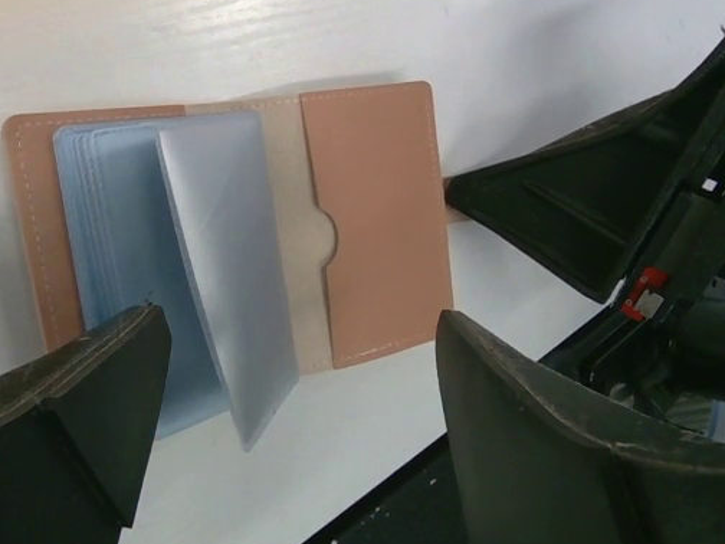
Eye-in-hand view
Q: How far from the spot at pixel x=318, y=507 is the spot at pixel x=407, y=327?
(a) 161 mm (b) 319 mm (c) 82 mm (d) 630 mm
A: c
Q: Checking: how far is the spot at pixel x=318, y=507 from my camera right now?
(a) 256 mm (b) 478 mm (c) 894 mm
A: a
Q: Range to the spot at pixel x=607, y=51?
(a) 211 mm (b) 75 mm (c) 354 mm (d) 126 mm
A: c
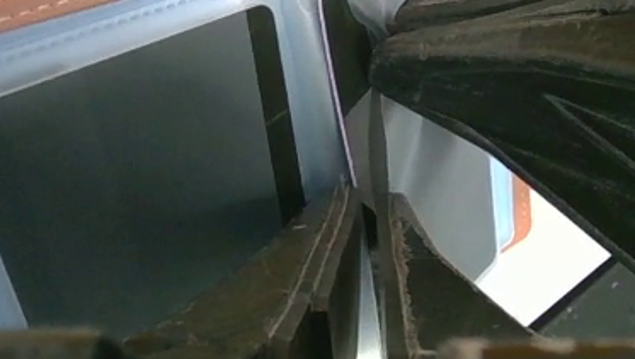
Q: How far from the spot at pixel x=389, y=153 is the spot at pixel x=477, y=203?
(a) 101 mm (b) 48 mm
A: b
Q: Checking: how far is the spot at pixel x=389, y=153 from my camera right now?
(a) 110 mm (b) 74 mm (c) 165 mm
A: c
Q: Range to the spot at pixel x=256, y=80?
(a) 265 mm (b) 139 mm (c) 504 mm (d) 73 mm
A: b
